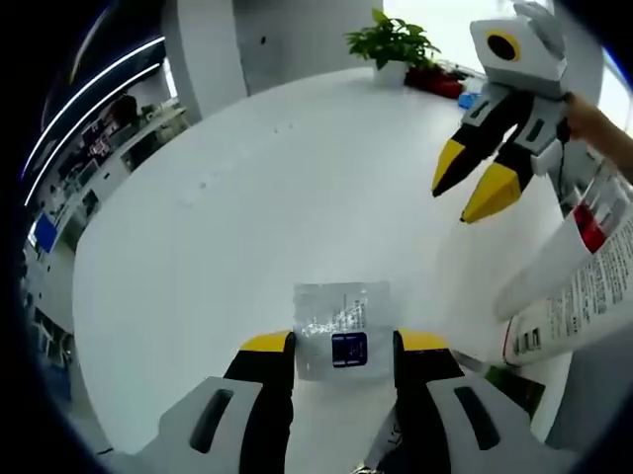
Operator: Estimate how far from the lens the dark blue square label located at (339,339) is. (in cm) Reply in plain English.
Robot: The depth is 12.3 cm.
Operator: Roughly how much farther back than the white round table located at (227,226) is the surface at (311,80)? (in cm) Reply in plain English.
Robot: That's about 59.5 cm.
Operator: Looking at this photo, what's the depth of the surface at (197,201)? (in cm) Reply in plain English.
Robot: It's about 27.6 cm away.
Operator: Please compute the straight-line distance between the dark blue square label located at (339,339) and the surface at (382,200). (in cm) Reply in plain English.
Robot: Best guess: 17.4 cm.
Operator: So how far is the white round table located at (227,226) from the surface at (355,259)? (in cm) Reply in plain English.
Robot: I'd say 16.3 cm.
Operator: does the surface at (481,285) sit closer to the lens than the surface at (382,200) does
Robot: yep
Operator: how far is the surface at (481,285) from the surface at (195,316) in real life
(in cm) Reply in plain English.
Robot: 29.1 cm or so.
